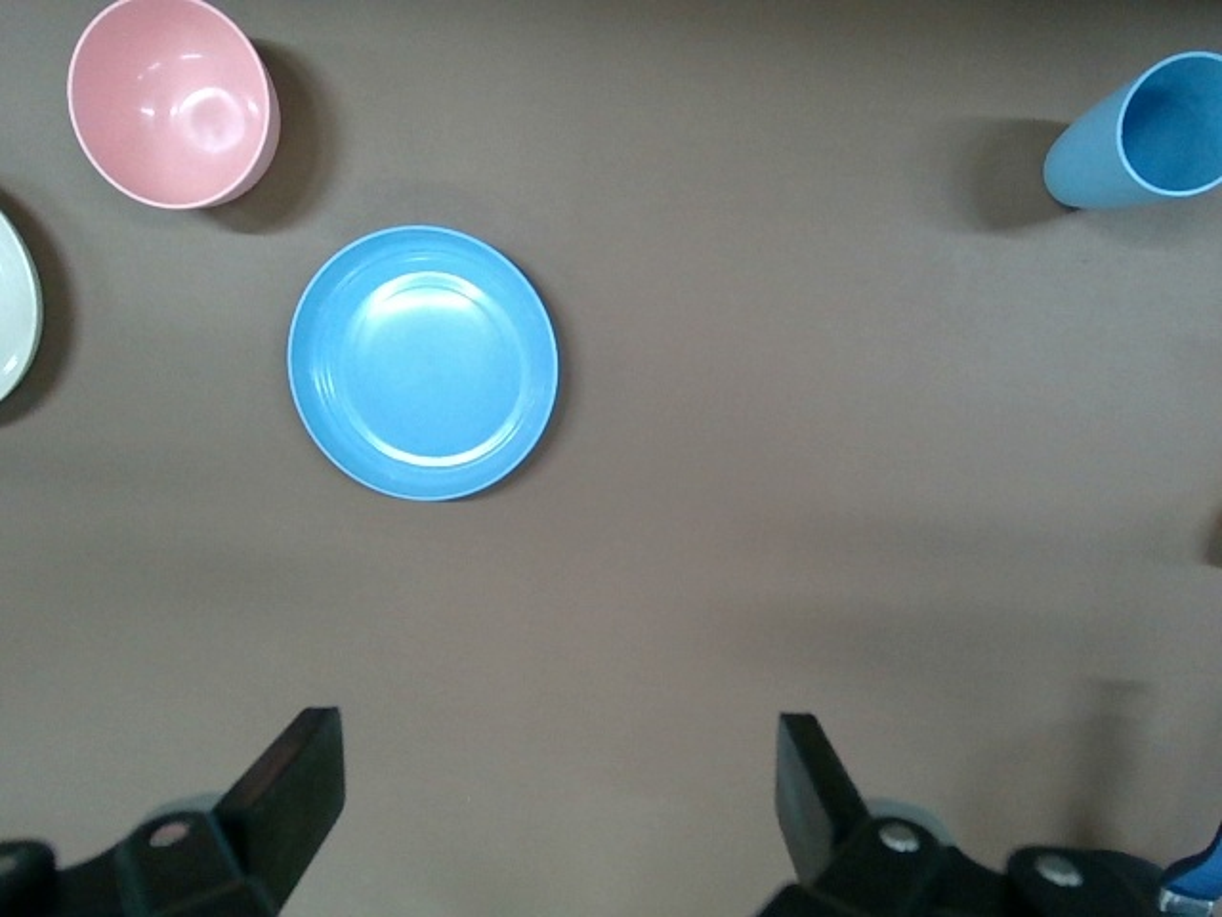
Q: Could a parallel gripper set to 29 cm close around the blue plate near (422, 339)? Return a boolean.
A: true
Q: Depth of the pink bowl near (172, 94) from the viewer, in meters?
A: 0.520 m
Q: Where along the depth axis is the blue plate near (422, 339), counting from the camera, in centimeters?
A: 54.6 cm
